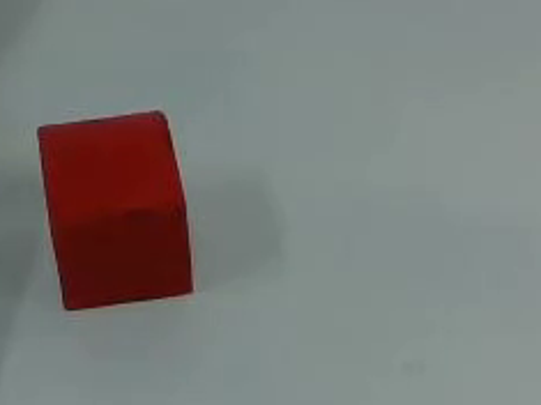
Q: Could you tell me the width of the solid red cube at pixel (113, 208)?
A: That'd be about 4.8 cm.
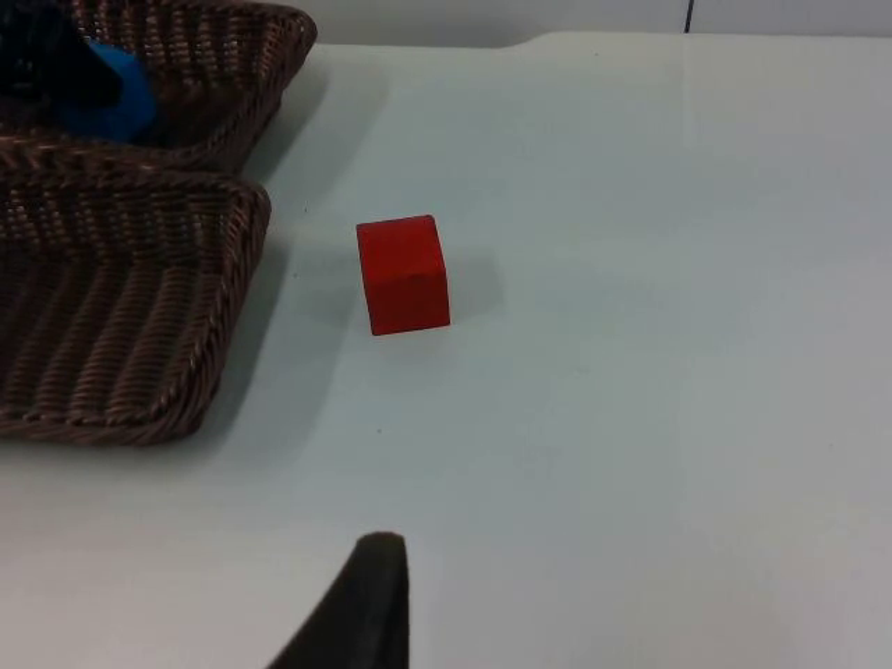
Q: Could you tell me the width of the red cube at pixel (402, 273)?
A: That'd be about 4.6 cm.
